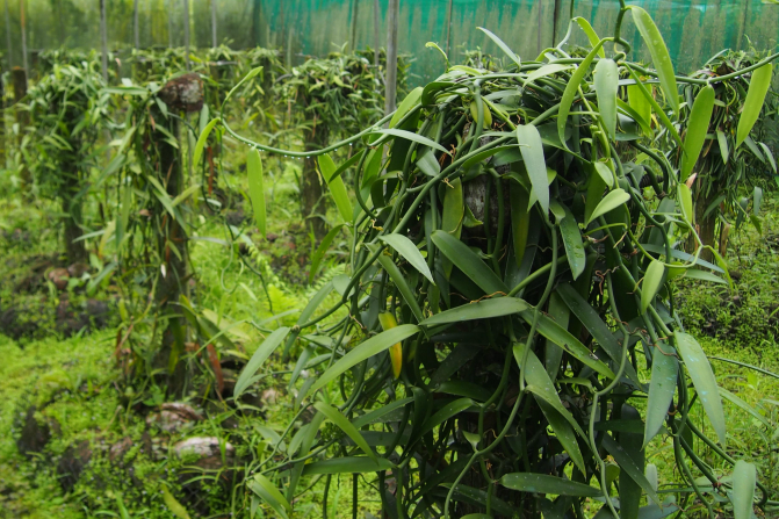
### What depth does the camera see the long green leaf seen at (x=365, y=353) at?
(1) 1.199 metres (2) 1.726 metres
1

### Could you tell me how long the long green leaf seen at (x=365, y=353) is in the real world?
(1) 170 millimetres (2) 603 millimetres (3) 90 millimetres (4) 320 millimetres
1

